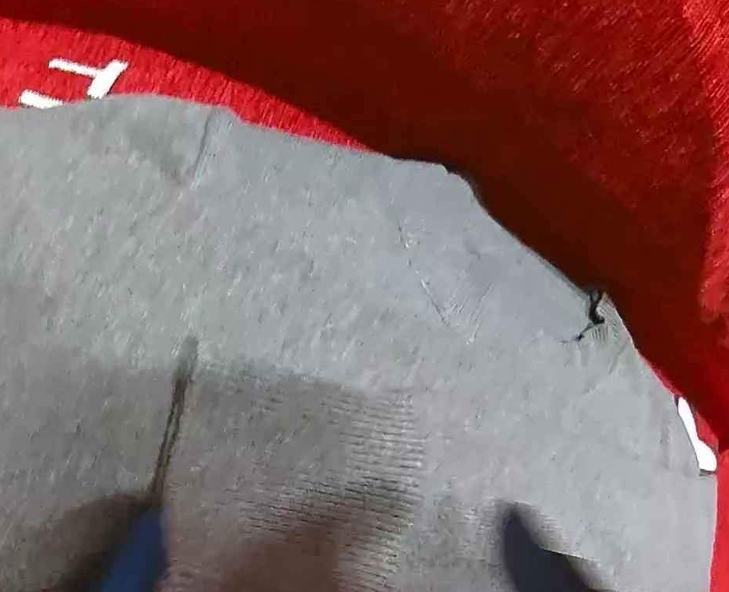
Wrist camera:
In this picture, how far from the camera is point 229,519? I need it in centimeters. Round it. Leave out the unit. 12
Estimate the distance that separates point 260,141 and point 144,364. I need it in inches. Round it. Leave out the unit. 4
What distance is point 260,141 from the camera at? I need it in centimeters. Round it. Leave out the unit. 19
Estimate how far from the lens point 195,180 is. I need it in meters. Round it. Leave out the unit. 0.16
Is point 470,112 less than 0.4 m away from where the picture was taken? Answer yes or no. Yes
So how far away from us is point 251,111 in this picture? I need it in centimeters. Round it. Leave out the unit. 21
